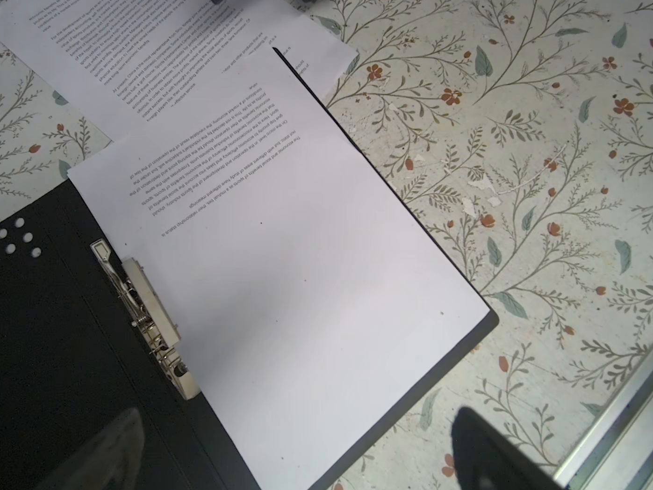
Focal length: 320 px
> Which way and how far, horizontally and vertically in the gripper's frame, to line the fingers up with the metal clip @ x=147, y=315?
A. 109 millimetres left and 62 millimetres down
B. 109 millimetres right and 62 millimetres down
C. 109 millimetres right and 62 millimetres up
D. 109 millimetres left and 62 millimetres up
A.
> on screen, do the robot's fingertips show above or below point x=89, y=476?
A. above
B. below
A.
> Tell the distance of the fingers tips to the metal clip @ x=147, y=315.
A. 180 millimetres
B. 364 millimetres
A.
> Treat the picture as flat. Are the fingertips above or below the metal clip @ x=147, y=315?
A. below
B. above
A.
